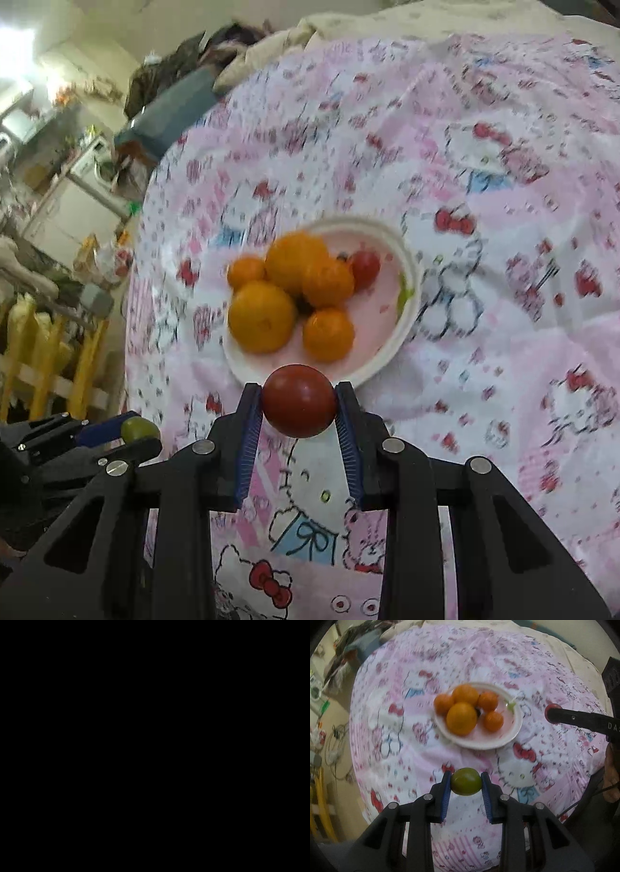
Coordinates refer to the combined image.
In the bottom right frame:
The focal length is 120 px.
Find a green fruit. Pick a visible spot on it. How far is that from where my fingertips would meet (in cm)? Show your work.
Where the fingertips would meet: pixel (465, 775), depth ≈ 13.1 cm
Green fruit: pixel (466, 781), depth ≈ 10.5 cm
Forward = object depth − fingertip depth = 10.5 − 13.1 = -2.6 cm
Right of the fingertips ≈ 0.1 cm
Down from the fingertips ≈ -0.1 cm
Straight-line distance = √(forward² + right² + down²) = √((-2.6)² + 0.1² + (-0.1)²) = 2.6 cm
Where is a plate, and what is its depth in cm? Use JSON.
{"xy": [515, 733], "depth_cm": 22.6}
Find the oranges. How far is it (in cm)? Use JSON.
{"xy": [461, 717], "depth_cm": 21.0}
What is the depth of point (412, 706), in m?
0.252
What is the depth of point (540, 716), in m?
0.284
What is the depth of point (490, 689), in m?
0.292
